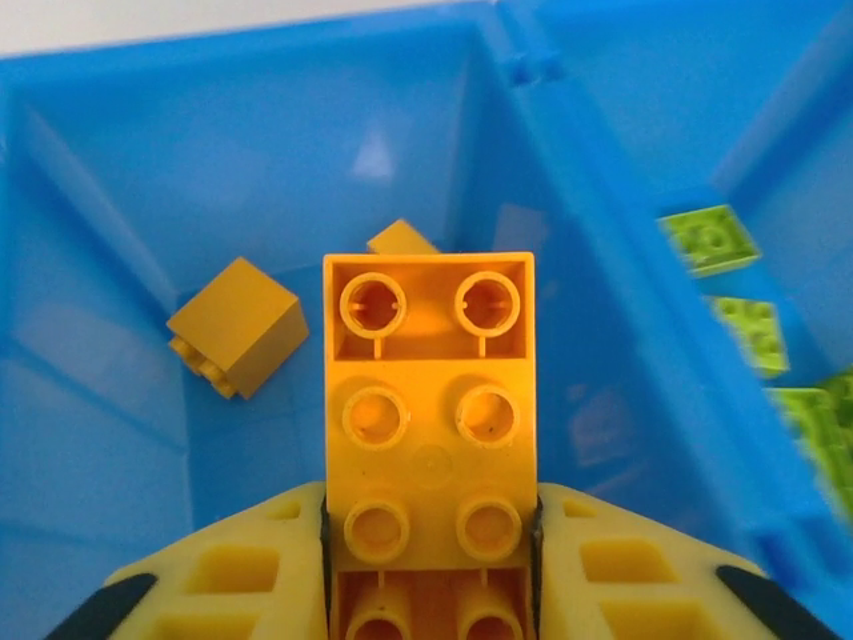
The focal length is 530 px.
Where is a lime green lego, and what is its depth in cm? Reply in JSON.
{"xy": [709, 236], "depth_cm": 25.3}
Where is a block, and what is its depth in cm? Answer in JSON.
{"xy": [241, 326], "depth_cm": 19.4}
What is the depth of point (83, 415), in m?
0.135
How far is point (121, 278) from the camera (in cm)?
18.2
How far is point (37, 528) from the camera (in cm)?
10.7
